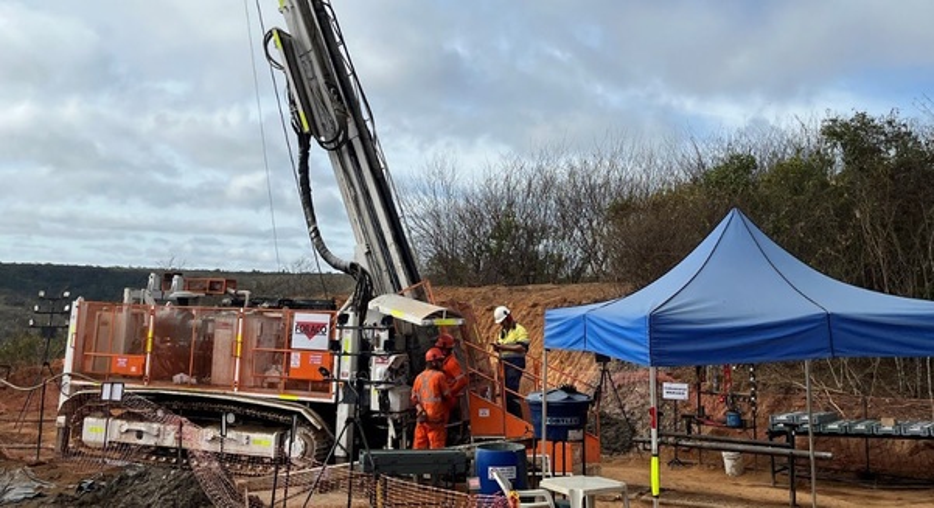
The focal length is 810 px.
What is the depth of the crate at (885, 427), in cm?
1050.8
